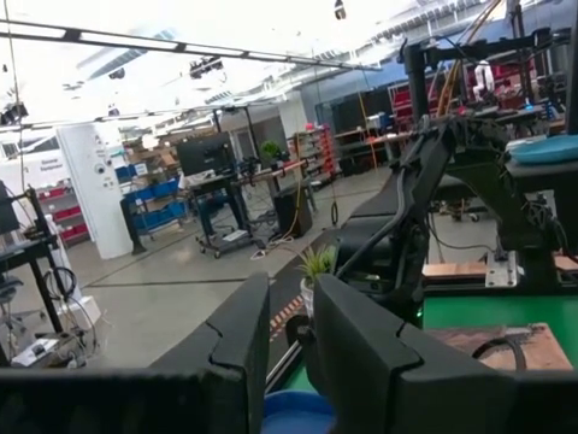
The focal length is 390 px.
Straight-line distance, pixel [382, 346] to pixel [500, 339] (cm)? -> 71.4 centimeters.
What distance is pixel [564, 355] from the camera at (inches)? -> 25.1 inches.
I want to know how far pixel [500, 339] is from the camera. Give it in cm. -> 67.2 centimeters.
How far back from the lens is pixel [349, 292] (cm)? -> 9.3 centimeters.
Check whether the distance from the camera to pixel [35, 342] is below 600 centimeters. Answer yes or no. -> Yes.
